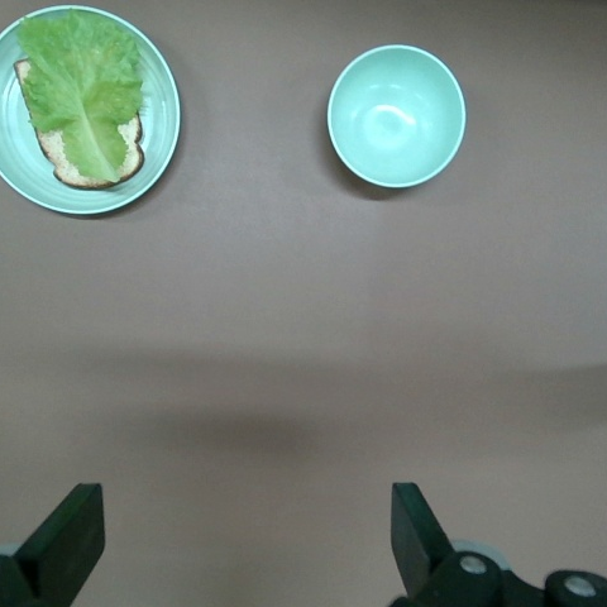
Operator: Not the length, the width: how wide is the green bowl near column 397, row 110 (inches)?
Robot: Just about 5.4 inches.
Operator: Along the viewing direction, how far away is the green bowl near column 397, row 110 (inches)?
Robot: The depth is 20.1 inches.
